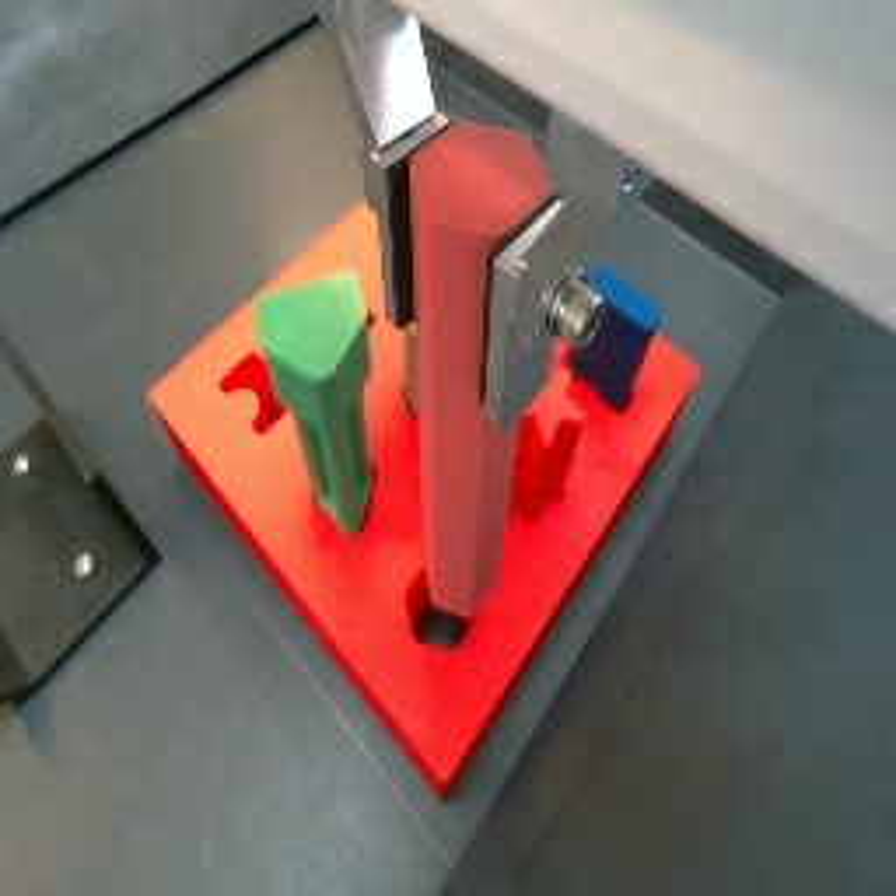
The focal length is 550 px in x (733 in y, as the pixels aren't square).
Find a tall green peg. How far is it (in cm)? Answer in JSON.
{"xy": [327, 400], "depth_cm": 19.7}
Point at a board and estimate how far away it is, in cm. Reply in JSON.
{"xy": [579, 551], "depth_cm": 27.3}
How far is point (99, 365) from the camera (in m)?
0.382
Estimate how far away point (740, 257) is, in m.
0.427
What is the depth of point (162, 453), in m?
0.353
